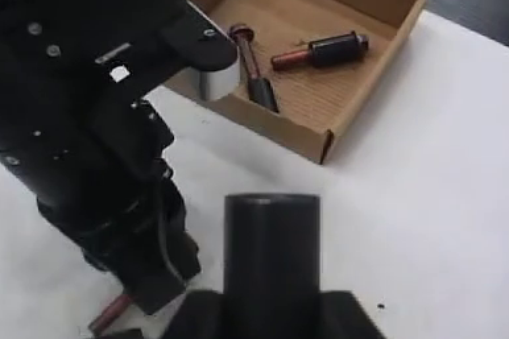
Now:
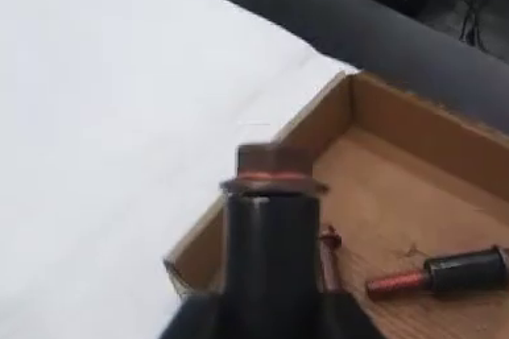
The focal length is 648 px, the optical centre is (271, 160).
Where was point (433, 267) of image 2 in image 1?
[314, 45]
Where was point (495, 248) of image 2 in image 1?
[352, 32]
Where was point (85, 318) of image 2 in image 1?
hidden
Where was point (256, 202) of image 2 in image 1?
moved
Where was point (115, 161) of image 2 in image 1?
out of view
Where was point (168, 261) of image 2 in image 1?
hidden
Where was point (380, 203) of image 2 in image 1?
[278, 15]
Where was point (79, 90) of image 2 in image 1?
out of view
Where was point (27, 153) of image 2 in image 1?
out of view
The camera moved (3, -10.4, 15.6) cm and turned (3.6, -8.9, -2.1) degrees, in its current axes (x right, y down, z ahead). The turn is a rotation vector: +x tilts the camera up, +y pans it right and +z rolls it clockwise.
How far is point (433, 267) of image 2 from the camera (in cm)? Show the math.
Same point in image 1: (314, 45)
Lens distortion: small
With the camera's turn undone = (314, 45) rotated by (-3.6, 8.9, 2.1) degrees = (420, 88)
Disparity in y = 88 − 267 = -179 px
Pixels from centre = 88 − 160 = -72 px
Depth = (focal length × move down − pixels from centre × move ahead) / disparity = (648 × (-10.4) − (-72) × 15.6) / (-179) = (-6739.2 − (-1123.2)) / (-179) = -5616 / (-179) = 31.4 cm
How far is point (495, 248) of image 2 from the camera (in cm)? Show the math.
Same point in image 1: (352, 32)
Lens distortion: small
With the camera's turn undone = (352, 32) rotated by (-3.6, 8.9, 2.1) degrees = (460, 75)
Disparity in y = 75 − 248 = -173 px
Pixels from centre = 75 − 160 = -85 px
Depth = (focal length × move down − pixels from centre × move ahead) / disparity = (648 × (-10.4) − (-85) × 15.6) / (-173) = (-6739.2 − (-1326)) / (-173) = -5413.2 / (-173) = 31.3 cm
